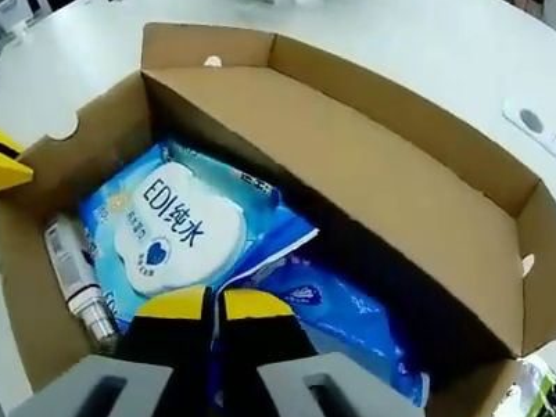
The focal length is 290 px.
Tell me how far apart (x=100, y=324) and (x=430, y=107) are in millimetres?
286

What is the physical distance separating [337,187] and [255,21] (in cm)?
40.9

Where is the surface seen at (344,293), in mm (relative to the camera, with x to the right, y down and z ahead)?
(32, 40, 131)

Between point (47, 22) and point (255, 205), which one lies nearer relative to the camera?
point (255, 205)

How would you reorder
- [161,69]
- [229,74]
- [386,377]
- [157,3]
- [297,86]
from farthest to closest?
[157,3] → [297,86] → [229,74] → [161,69] → [386,377]

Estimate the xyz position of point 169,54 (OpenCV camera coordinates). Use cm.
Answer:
(-8.5, -12.5, 20.1)

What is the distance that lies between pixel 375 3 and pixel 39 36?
105.4 centimetres

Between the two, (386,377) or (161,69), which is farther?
(161,69)

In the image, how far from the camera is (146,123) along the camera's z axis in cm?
21.7

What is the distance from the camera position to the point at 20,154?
15.0 centimetres

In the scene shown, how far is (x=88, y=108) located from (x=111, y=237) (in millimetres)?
101

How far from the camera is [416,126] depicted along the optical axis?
218 mm

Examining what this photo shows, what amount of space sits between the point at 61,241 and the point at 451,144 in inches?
12.37

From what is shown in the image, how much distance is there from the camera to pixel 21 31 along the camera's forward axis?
2.033ft

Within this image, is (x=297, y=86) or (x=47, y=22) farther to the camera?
(x=47, y=22)

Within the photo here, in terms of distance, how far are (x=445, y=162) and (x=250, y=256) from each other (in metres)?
0.184

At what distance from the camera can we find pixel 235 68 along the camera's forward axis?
251 millimetres

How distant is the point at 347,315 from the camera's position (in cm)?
12.5

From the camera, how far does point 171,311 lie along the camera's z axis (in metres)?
0.087

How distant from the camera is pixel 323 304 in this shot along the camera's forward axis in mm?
130

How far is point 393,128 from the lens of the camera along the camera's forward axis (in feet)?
0.760

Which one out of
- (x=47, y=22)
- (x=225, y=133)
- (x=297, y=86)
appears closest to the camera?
(x=225, y=133)

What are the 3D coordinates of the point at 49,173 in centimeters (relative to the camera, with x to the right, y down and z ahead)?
(-17.4, -2.1, 17.3)
